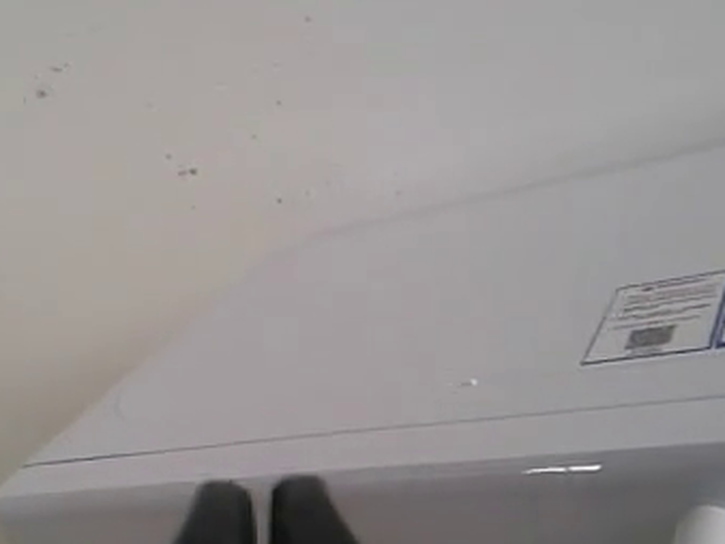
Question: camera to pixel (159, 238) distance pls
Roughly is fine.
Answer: 32 inches

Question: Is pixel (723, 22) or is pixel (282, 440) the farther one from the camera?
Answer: Pixel (723, 22)

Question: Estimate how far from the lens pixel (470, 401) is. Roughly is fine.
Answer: 16 inches

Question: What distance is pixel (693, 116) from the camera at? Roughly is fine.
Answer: 24 inches

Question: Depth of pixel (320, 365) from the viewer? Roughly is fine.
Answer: 19 inches

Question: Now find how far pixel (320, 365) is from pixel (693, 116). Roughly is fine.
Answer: 11 inches

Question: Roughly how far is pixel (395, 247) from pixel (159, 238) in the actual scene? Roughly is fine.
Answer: 10 inches

